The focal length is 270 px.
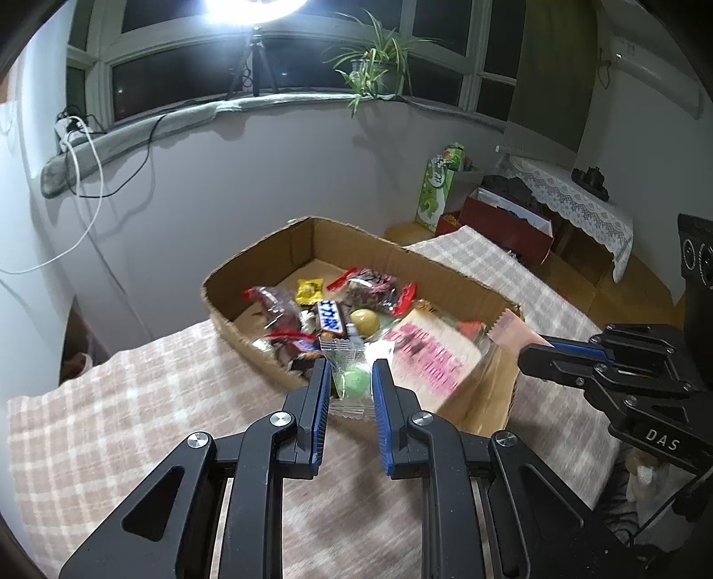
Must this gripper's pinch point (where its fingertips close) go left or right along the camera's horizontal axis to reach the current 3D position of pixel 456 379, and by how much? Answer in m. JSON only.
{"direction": "right", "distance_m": 0.080}

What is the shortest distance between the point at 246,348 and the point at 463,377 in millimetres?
167

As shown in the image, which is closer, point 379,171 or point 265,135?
point 265,135

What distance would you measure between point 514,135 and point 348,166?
2.667ft

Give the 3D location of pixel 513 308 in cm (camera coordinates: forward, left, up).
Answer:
(22.7, -15.3, -1.2)

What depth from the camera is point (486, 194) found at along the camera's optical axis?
31.58 inches

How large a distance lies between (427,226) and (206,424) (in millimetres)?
915

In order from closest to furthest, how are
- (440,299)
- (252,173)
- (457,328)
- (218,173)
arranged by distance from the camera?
(457,328) < (440,299) < (218,173) < (252,173)

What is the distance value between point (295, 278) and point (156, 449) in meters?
0.24

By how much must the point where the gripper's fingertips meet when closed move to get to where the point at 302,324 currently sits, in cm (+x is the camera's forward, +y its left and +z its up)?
(10.3, 4.2, 1.0)

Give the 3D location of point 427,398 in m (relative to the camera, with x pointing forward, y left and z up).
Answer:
(0.181, -0.054, -0.073)

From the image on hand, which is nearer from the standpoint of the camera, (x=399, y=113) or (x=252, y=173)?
(x=252, y=173)

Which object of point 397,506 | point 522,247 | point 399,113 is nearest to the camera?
point 397,506

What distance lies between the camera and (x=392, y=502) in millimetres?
155

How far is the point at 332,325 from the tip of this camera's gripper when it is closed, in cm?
8.8

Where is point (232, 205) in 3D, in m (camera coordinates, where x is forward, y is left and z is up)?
(0.568, 0.274, 0.209)

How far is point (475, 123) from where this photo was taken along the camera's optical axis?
31.41 inches

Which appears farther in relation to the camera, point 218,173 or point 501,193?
point 501,193

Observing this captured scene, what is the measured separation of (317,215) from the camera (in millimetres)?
724

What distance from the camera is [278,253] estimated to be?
0.29 meters

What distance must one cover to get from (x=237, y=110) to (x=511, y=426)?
0.66m

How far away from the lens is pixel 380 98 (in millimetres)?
579

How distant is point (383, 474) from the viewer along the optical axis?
17.2cm

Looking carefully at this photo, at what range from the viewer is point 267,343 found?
24.3 centimetres

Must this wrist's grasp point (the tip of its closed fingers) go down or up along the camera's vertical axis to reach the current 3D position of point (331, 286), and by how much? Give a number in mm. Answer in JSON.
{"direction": "up", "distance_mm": 45}

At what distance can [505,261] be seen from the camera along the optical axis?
1.290 feet

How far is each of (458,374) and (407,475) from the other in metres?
0.14
